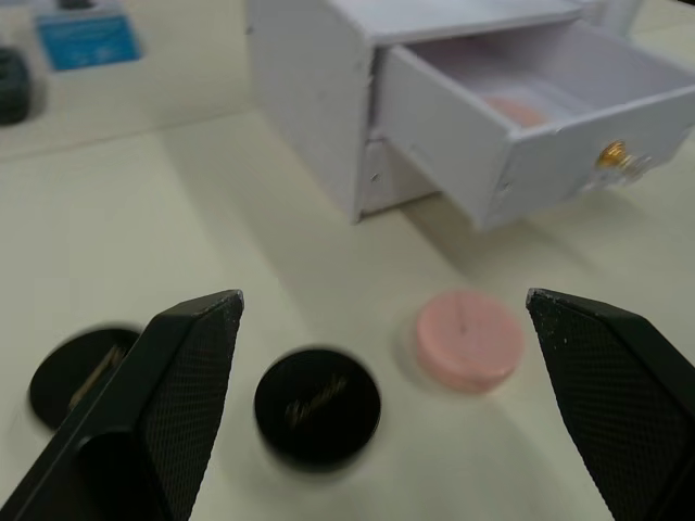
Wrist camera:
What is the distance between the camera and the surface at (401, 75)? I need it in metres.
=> Roughly 0.209 m.
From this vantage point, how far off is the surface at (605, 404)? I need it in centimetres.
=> Roughly 7.2 cm.
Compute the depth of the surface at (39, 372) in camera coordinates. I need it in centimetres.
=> Roughly 19.0 cm.
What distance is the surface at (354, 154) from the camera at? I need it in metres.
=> Roughly 0.247 m.
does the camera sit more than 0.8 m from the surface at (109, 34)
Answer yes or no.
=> No.
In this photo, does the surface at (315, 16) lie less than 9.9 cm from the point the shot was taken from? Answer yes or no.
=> No.
